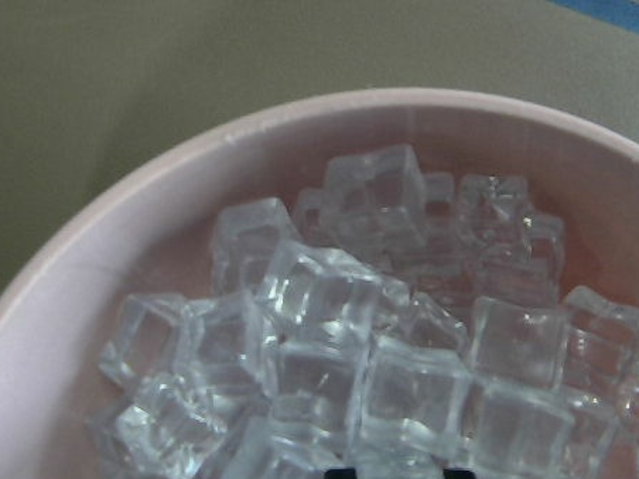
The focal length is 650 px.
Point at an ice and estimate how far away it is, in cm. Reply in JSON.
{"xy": [519, 341], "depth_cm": 18.0}
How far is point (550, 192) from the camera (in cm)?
17.9
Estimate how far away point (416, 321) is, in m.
0.183
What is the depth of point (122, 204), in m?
0.128
